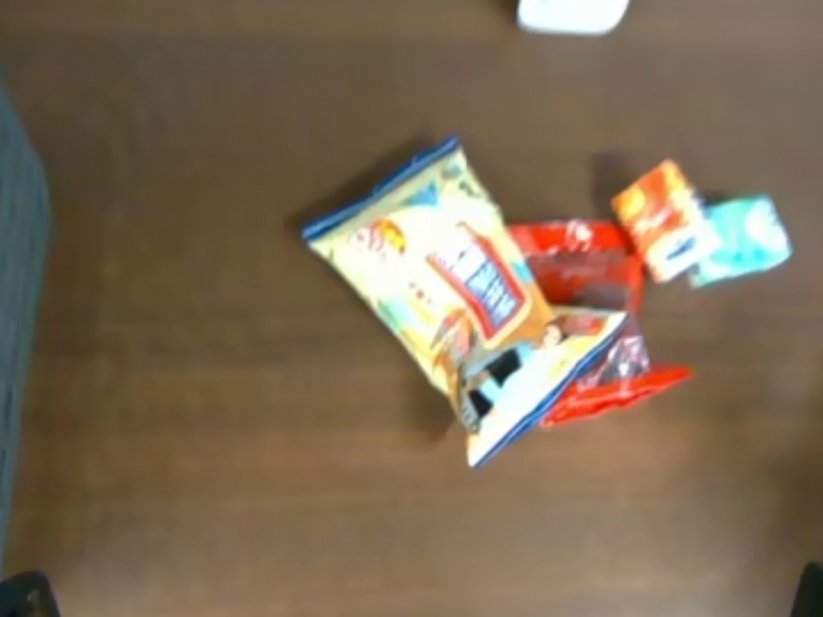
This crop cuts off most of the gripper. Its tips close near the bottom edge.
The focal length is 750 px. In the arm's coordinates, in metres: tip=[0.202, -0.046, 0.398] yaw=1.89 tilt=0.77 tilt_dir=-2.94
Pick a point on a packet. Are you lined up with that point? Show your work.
Packet: pixel (417, 243)
Going straight down, the gripper lands at: (353, 584)
Offset right in the image ≈ 0.032 m
Offset up in the image ≈ 0.225 m
Image right, in the arm's axes = (cos(yaw), sin(yaw)) = (cos(1.89), sin(1.89)) = (-0.314, 0.949)
Image up, in the arm's axes = (-sin(yaw), cos(yaw)) = (-0.949, -0.314)
Move = offset right × image right + offset up × image up = 0.032 × (-0.314, 0.949) + 0.225 × (-0.949, -0.314) = (-0.224, -0.040) m
New position = tip + move = (0.202, -0.046) + (-0.224, -0.040) = (-0.022, -0.086) m
Length of the move = √((-0.224)² + (-0.040)²) = 0.228 m
Lined up (within 0.02 m)? 0.228 ≥ 0.02, so no
